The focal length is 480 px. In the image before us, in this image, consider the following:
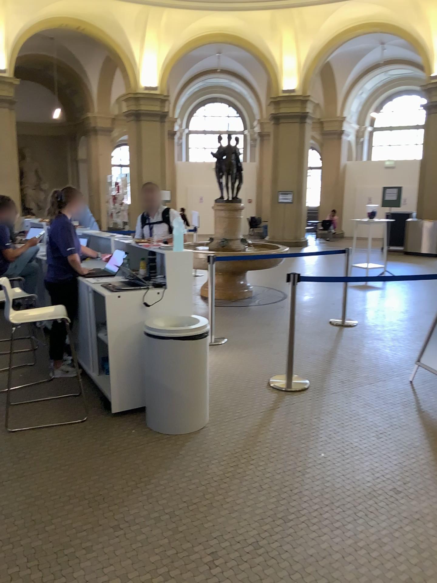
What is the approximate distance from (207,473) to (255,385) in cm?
140

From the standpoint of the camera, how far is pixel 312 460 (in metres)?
2.93

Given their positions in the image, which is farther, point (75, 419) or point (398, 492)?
point (75, 419)

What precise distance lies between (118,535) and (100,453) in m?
0.78

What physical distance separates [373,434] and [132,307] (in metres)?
1.87

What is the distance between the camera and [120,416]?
3492 mm

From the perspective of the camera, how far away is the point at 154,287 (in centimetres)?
363

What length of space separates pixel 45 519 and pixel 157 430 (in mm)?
1000

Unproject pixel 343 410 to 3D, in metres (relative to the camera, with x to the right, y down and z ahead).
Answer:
(0.93, 0.90, 3.62)

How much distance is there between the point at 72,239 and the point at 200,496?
2.44 metres

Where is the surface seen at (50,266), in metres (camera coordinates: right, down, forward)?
(-1.40, -0.19, 4.01)

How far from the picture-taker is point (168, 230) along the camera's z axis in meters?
4.82

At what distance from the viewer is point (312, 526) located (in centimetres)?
235

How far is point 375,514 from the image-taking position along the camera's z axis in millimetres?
2434

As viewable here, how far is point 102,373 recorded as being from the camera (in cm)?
374

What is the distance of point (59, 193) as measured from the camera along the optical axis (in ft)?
13.3

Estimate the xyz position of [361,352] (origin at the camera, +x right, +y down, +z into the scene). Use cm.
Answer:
(143, 64, 487)

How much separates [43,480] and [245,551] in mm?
1213

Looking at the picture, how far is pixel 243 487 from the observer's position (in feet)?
8.68
